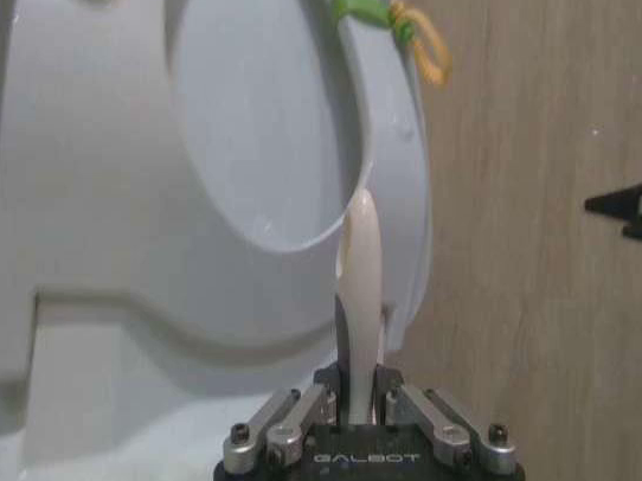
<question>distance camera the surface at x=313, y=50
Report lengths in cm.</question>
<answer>It's roughly 47 cm from the lens.</answer>
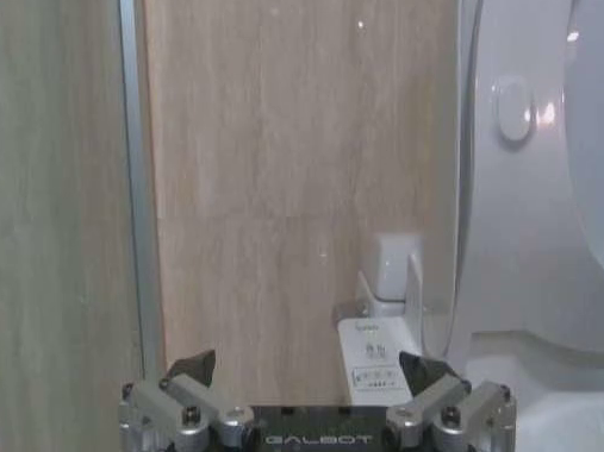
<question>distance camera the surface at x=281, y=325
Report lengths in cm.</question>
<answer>It's roughly 74 cm from the lens.</answer>
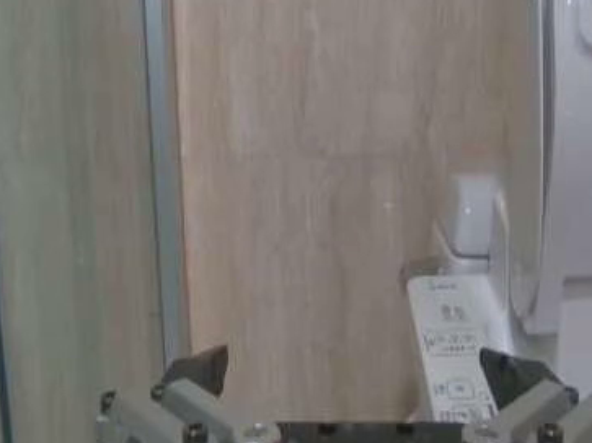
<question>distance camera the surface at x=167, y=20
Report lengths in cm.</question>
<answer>It's roughly 75 cm from the lens.</answer>
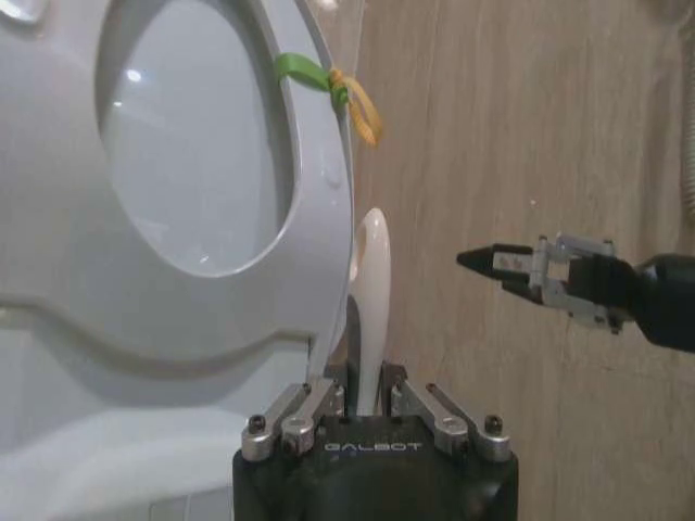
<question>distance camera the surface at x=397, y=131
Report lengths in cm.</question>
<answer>It's roughly 90 cm from the lens.</answer>
